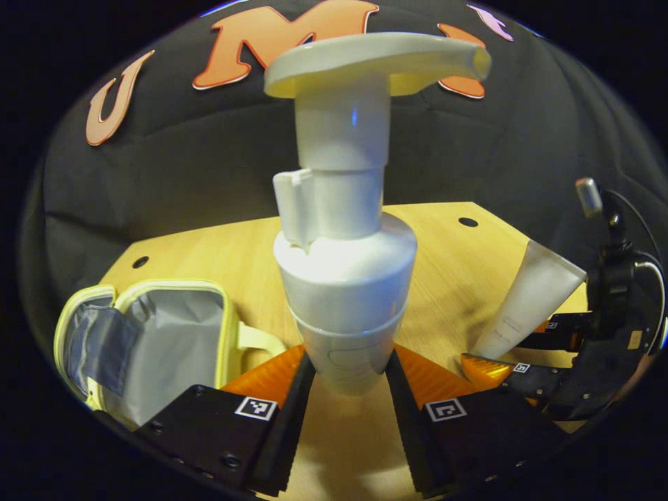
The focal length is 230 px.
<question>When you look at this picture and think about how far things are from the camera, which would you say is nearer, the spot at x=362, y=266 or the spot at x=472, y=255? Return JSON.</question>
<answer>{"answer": "spot at x=362, y=266"}</answer>
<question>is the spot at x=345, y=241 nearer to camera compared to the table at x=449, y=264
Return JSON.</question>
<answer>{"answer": true}</answer>
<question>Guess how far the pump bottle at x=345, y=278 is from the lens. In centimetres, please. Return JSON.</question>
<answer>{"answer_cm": 6.6}</answer>
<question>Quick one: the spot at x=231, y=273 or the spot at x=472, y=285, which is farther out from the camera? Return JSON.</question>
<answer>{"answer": "spot at x=231, y=273"}</answer>
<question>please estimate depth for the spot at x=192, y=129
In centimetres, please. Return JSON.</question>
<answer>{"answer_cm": 34.3}</answer>
